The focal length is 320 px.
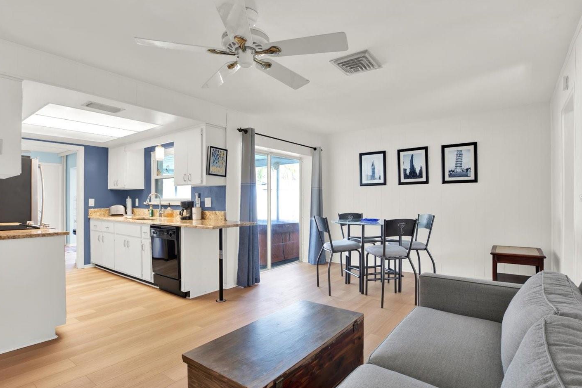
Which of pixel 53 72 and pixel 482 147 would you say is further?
pixel 482 147

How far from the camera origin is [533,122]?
4.11 metres

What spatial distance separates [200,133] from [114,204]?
2877 millimetres

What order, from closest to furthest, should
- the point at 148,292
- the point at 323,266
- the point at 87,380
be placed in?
1. the point at 87,380
2. the point at 148,292
3. the point at 323,266

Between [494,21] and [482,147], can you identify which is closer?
[494,21]

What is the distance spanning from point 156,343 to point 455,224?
410cm

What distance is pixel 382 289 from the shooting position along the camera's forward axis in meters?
3.42

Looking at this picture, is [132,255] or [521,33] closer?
[521,33]

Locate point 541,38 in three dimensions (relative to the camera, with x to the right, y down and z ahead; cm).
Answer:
(191, -118, 244)

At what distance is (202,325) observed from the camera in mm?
2923

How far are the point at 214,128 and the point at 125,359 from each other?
109 inches

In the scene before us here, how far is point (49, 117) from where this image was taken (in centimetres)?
380

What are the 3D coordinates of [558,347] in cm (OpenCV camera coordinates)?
(71, 41, 84)

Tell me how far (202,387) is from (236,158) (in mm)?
3321

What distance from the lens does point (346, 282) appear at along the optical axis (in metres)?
4.39

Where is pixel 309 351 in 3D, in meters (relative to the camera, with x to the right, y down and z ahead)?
(0.09, 0.75, 1.49)

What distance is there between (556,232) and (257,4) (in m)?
4.00

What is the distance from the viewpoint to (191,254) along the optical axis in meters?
3.81

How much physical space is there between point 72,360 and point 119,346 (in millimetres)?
317

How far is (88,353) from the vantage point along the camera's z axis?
7.89 feet

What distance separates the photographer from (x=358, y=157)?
557 cm

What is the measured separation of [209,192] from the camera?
4.43 meters

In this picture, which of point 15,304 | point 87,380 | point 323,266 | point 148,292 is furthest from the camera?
point 323,266
